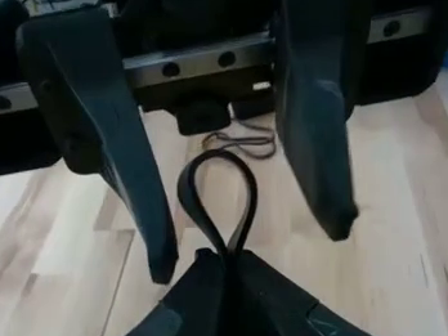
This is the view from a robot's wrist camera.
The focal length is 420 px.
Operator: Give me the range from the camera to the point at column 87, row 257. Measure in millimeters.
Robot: 340 millimeters
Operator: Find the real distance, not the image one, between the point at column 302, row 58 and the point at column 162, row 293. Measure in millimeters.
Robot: 228 millimeters
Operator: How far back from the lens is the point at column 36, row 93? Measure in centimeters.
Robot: 12.8 centimeters
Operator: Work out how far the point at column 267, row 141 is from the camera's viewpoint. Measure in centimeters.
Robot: 40.0 centimeters
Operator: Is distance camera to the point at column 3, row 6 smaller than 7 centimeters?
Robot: No
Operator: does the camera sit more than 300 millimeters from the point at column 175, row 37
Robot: No
